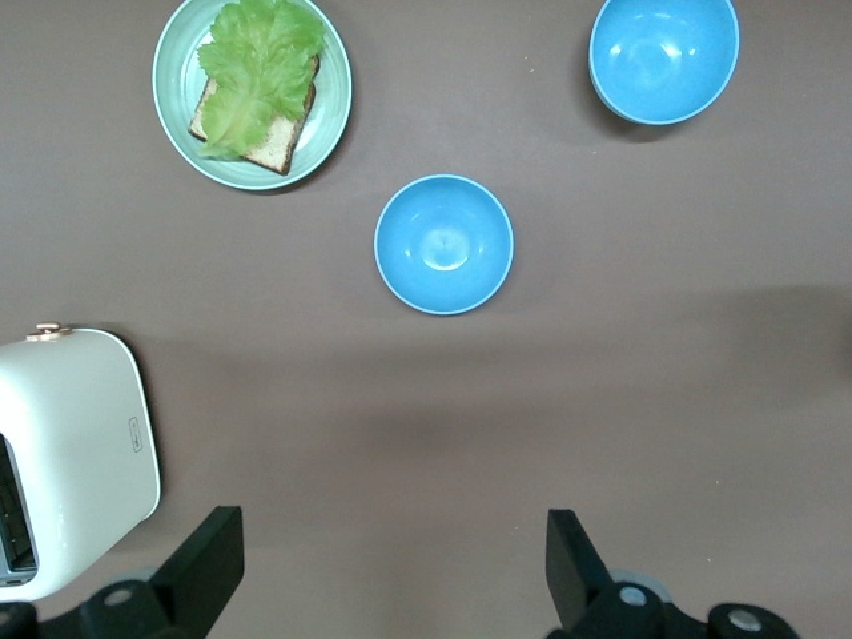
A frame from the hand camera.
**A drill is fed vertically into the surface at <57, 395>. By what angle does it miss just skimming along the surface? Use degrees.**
2°

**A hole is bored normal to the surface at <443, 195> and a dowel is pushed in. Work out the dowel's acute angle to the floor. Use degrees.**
47°

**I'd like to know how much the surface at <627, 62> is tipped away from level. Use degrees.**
5°

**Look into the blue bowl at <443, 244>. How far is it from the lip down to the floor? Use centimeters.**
4cm

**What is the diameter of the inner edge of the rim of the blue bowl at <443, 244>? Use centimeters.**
13cm

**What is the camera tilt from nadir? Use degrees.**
9°

